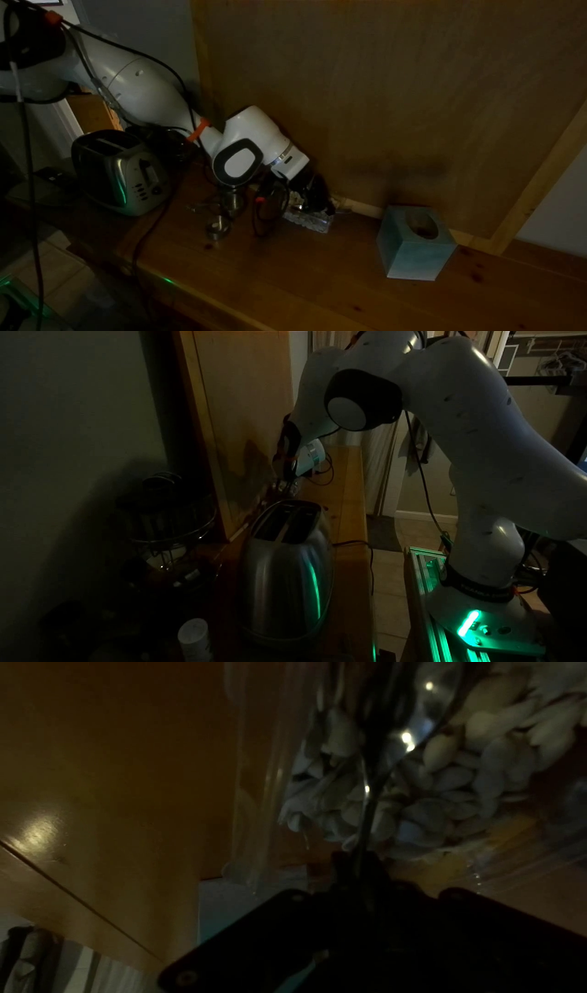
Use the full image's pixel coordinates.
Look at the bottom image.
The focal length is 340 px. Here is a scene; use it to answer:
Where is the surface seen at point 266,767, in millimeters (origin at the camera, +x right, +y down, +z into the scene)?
(-16, -33, 181)

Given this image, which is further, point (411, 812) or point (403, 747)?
point (411, 812)

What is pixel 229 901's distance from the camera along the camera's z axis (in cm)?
31.3

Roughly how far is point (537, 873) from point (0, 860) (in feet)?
1.17

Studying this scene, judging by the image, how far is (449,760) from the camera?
0.13 metres

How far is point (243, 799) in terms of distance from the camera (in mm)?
209

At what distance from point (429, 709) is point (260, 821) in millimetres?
147

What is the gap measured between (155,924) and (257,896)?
242 mm

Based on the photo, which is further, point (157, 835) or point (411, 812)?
point (157, 835)

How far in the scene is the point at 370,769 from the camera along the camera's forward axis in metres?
0.13

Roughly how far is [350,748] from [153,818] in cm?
15.1

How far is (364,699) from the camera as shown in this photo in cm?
11.3

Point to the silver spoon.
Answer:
(367,818)

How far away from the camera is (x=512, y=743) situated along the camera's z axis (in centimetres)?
11.9

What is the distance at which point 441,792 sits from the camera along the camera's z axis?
0.471 feet

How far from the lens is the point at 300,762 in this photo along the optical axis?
139 mm

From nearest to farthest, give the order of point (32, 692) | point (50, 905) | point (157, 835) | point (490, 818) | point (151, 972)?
point (32, 692)
point (490, 818)
point (157, 835)
point (50, 905)
point (151, 972)

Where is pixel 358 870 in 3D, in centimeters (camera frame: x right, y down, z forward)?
(2.7, 1.8, 14.7)
